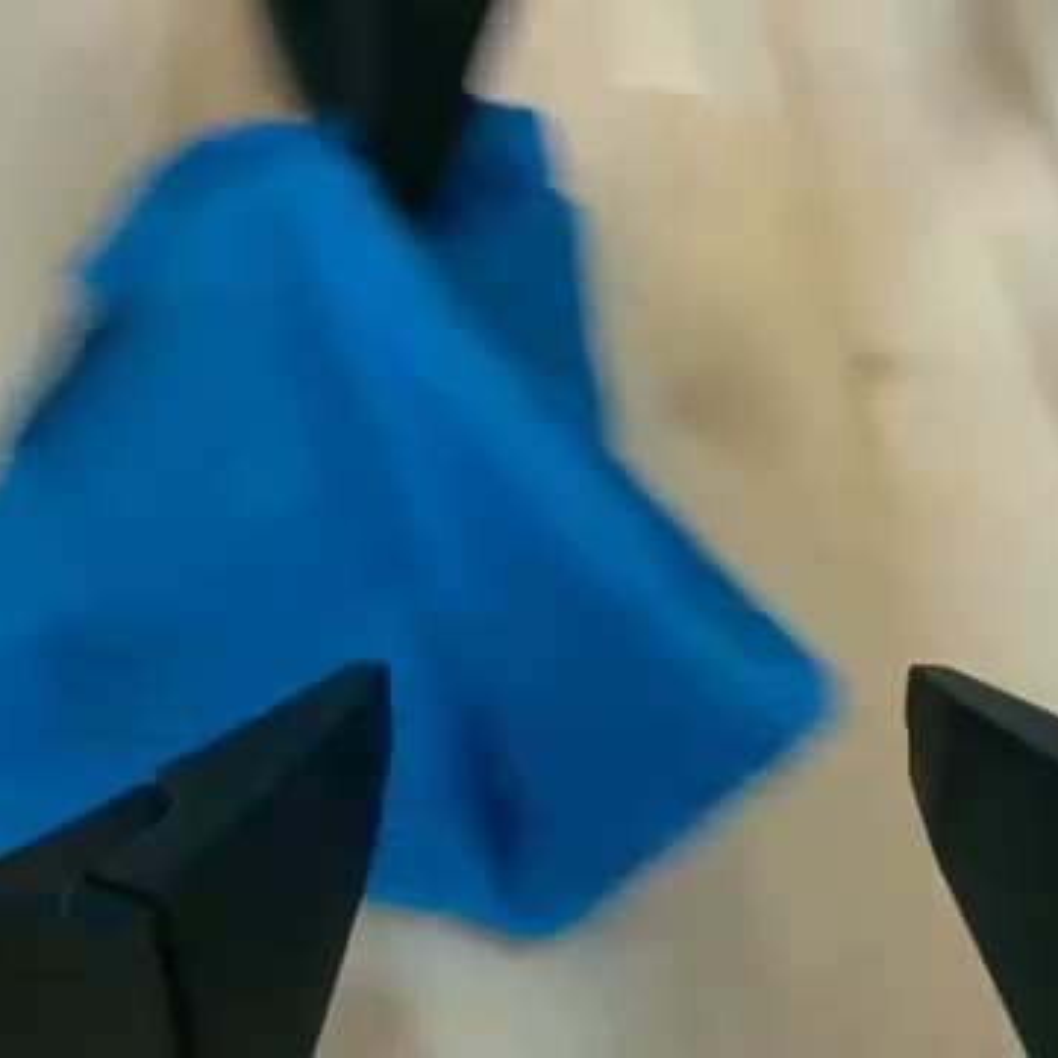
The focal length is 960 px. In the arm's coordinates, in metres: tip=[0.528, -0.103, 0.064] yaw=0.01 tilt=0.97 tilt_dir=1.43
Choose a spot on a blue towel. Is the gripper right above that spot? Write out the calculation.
Blue towel: pixel (154, 618)
Going straight down, the gripper lands at: (595, 788)
Gap right in the image ~ -0.066 m
Gap up in the image ~ 0.024 m
Image right, in the arm's axes = (cos(yaw), sin(yaw)) = (cos(0.01), sin(0.01)) = (1.000, 0.010)
Image up, in the arm's axes = (-sin(yaw), cos(yaw)) = (-0.010, 1.000)
Move = gap right * image right + gap up * image up = -0.066 * (1.000, 0.010) + 0.024 * (-0.010, 1.000) = (-0.066, 0.023) m
Target = tip + move = (0.528, -0.103) + (-0.066, 0.023) = (0.462, -0.080) m
Length of the move = sqrt((-0.066)**2 + 0.023**2) = 0.070 m
Lined up (within 0.02 m)? 0.070 >= 0.02, so no
